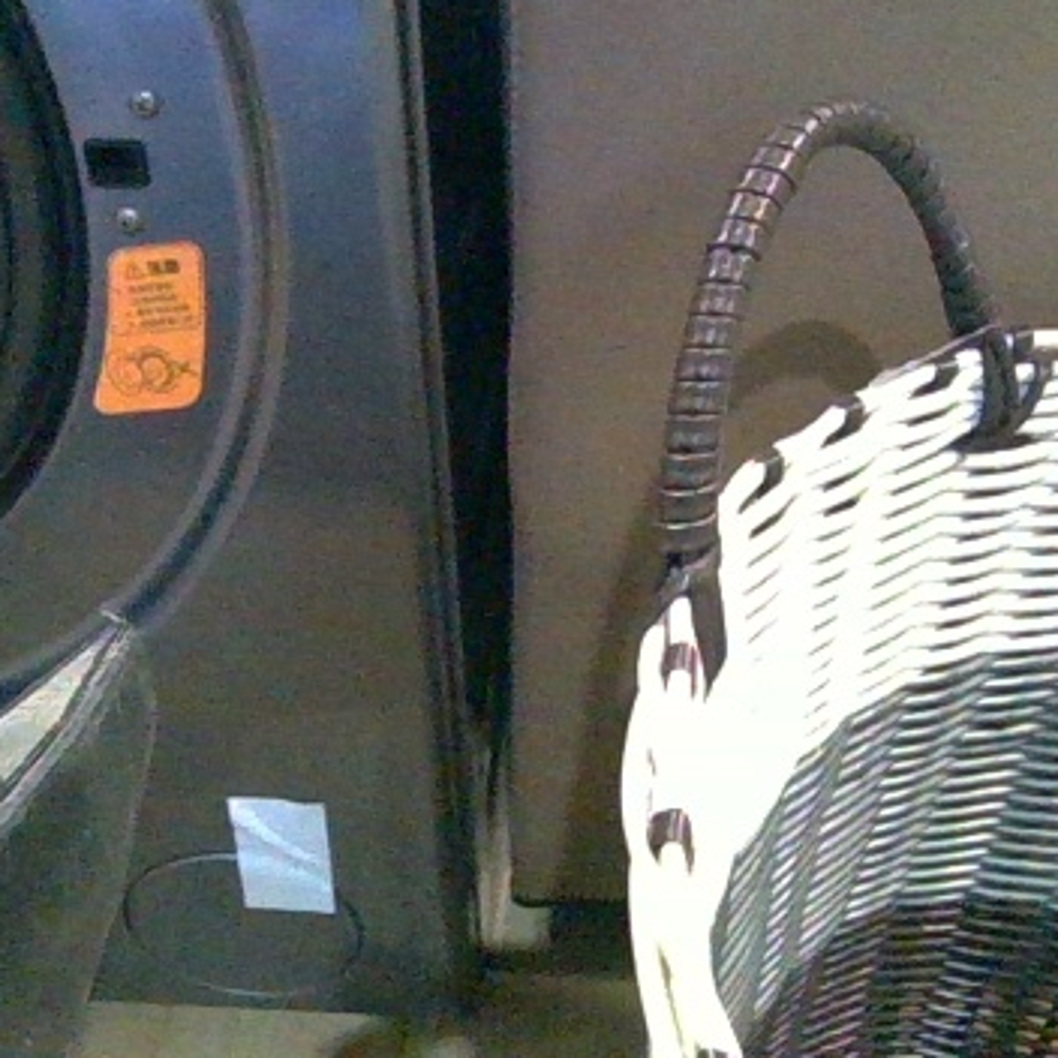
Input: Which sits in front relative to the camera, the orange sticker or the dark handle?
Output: The dark handle.
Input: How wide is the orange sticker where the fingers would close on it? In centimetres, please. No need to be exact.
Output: 3 centimetres.
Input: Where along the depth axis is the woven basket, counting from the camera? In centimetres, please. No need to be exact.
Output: 42 centimetres.
